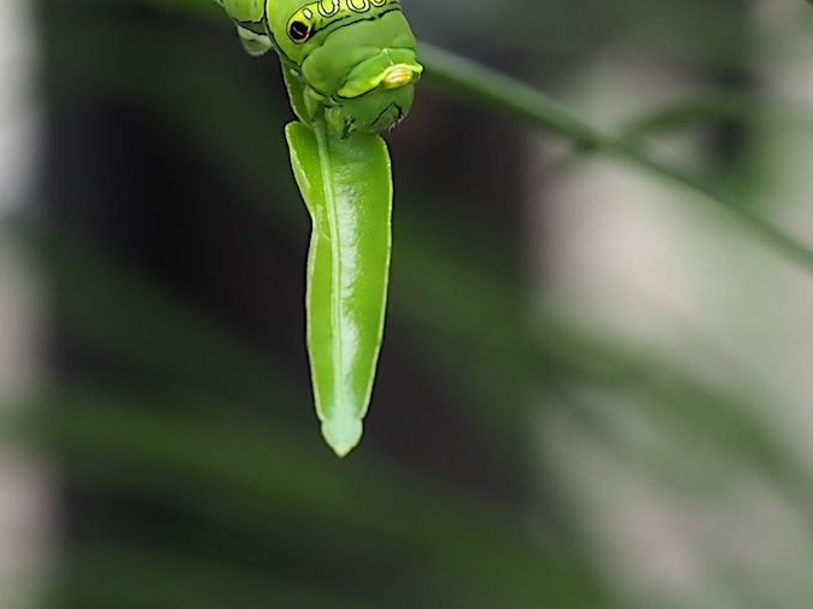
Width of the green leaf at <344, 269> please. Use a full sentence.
In reality, the green leaf at <344, 269> is 0.3 inches wide.
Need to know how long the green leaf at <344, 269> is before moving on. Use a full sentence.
The estimated length of the green leaf at <344, 269> is 1.1 inches.
